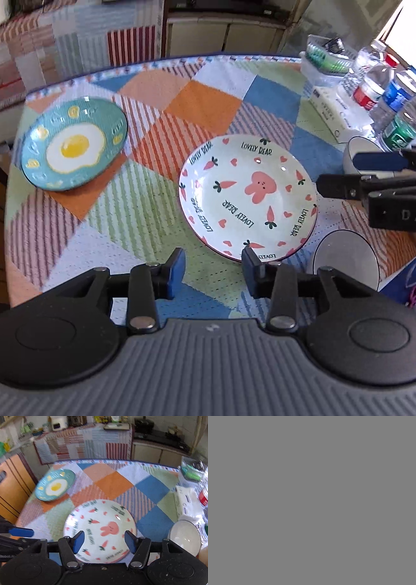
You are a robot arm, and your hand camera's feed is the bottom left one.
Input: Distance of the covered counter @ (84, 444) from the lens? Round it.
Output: Roughly 121 cm
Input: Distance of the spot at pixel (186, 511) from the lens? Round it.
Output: Roughly 28 cm
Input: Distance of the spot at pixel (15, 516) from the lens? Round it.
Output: Roughly 51 cm
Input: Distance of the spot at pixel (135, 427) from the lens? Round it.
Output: Roughly 113 cm
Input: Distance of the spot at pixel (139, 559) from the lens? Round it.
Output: Roughly 6 cm
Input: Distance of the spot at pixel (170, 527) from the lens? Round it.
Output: Roughly 31 cm
